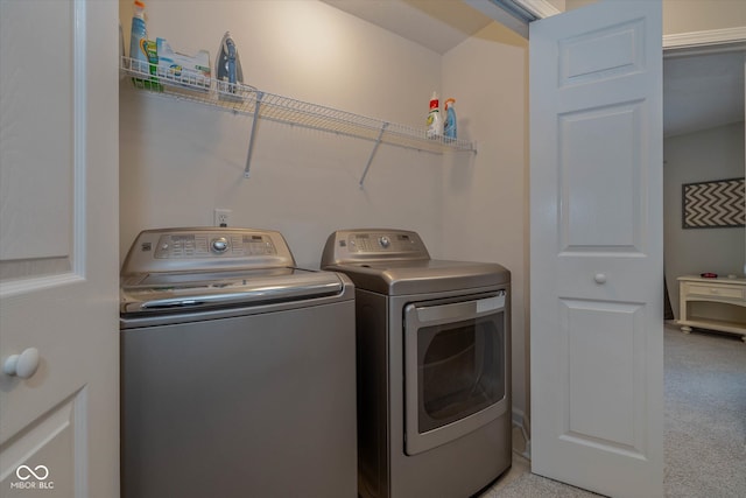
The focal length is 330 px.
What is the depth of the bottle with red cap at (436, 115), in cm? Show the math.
Opposite edges: (435, 92), (434, 138)
Actual size parallel to the image plane: about 27.6 cm
Size in pixels = sqrt((435 - 434)^2 + (138 - 92)^2) = 46 px
Depth = focal length * actual size / size in pixels = 330 * 27.6 / 46 = 198.0 cm
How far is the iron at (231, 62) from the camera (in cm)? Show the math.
Opposite edges: (226, 32), (236, 94)
Actual size parallel to the image plane: about 26.1 cm
Size in pixels = sqrt((236 - 226)^2 + (94 - 32)^2) = 63 px
Depth = focal length * actual size / size in pixels = 330 * 26.1 / 63 = 136.7 cm
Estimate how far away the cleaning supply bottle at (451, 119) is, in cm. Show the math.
Opposite edges: (450, 97), (450, 141)
Actual size parallel to the image plane: about 26.9 cm
Size in pixels = 141 - 97 = 44 px
Depth = focal length * actual size / size in pixels = 330 * 26.9 / 44 = 201.8 cm
